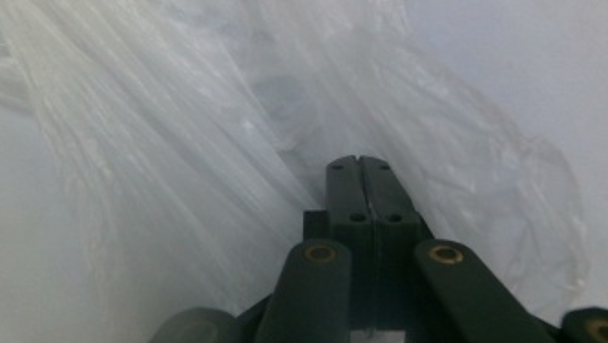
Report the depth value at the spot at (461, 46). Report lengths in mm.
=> The distance between the lens and the spot at (461, 46) is 135 mm.
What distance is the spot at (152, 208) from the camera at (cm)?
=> From the viewpoint of this photo, the spot at (152, 208) is 13.2 cm away.
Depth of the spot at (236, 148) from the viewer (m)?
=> The camera sees the spot at (236, 148) at a depth of 0.133 m.
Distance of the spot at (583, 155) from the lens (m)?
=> The spot at (583, 155) is at a depth of 0.133 m.
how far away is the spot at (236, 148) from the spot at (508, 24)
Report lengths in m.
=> The straight-line distance between the spot at (508, 24) and the spot at (236, 148) is 0.102 m.
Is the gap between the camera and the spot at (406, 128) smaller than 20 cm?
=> Yes
